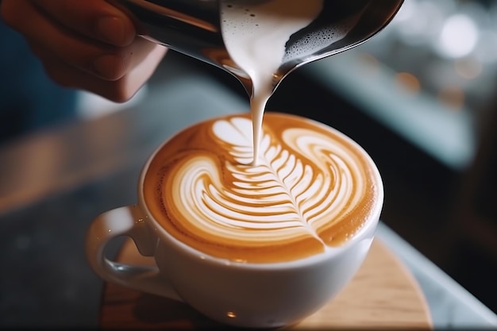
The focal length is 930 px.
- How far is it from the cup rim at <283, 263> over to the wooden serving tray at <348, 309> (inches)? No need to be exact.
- Straight line: 3 inches.
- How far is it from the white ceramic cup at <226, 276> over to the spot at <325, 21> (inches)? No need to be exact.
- Straight line: 5 inches.
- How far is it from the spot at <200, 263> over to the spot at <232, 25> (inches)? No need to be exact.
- Straight line: 4 inches.
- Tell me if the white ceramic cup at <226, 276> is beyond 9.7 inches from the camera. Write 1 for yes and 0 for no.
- 1
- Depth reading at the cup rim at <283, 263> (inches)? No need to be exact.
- 15 inches.
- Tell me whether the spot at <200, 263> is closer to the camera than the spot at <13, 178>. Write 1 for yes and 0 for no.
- 1
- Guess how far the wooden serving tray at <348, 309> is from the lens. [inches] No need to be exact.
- Roughly 17 inches.
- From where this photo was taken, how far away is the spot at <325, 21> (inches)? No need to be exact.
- Roughly 16 inches from the viewpoint.
